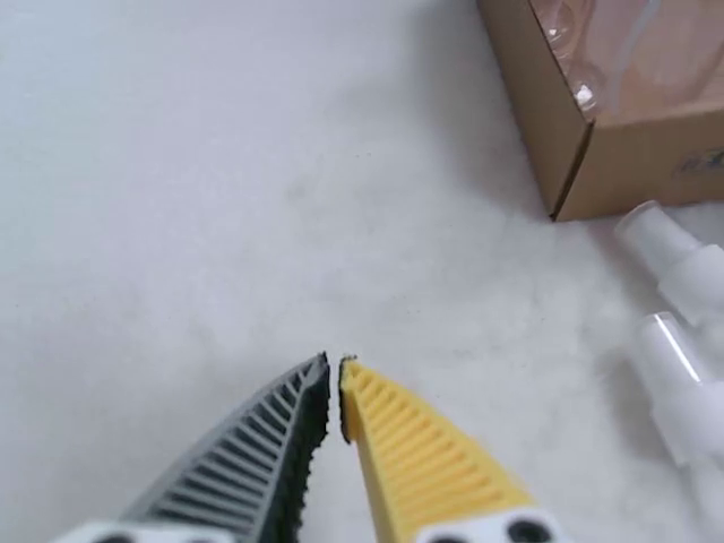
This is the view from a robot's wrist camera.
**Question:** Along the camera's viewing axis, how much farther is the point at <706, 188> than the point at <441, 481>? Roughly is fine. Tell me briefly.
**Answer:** The gap is 107 mm.

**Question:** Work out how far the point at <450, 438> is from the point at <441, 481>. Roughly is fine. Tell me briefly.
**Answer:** Approximately 12 mm.

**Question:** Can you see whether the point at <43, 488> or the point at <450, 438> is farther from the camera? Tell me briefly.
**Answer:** The point at <43, 488>, by depth.

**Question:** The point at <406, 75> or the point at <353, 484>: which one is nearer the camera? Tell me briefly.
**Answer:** It looks like the point at <353, 484> is nearer.

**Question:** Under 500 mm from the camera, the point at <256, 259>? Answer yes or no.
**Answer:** yes

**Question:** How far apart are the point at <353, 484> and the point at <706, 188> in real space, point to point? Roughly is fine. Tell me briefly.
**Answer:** Best guess: 172 mm.

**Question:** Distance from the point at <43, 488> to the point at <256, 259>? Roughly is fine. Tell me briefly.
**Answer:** Just about 111 mm.

